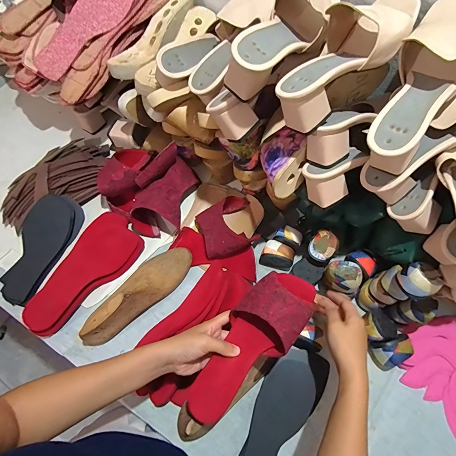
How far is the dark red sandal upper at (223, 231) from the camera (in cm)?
60.7
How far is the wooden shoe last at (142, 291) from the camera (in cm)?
56.1
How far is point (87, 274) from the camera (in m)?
0.575
